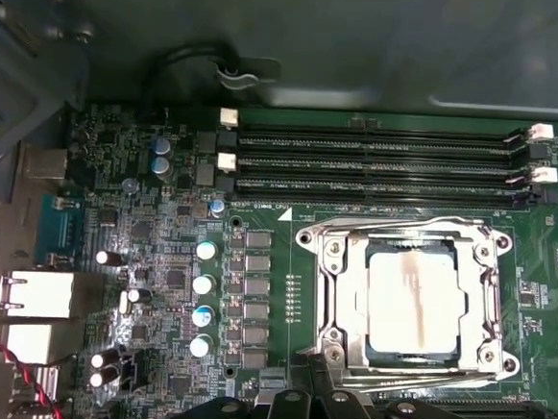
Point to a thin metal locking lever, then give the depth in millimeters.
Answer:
(429, 379), 163 millimeters

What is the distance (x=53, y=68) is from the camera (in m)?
0.12

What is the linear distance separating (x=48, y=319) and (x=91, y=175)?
2.62 inches

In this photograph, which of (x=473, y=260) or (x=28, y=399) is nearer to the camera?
(x=28, y=399)

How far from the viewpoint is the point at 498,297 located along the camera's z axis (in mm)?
168

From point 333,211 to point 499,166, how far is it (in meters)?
0.08

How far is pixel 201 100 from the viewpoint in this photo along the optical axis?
183 mm

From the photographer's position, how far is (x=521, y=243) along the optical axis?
178 mm

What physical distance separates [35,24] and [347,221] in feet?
0.44

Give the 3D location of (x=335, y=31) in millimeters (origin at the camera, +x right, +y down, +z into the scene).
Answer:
(20, -63, 136)

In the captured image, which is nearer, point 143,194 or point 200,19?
point 200,19

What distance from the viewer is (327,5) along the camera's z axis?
12.3 cm

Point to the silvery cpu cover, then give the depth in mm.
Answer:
(405, 238), 172 mm

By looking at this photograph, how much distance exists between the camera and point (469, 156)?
18.1 centimetres

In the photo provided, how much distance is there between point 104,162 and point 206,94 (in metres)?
0.06

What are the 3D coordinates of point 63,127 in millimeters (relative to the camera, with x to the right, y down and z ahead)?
(-101, -38, 179)

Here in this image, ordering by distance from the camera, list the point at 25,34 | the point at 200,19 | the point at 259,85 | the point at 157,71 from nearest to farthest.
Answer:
the point at 25,34 → the point at 200,19 → the point at 157,71 → the point at 259,85

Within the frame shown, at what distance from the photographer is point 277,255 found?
0.17 m

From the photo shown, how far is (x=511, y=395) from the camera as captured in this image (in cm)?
16.5
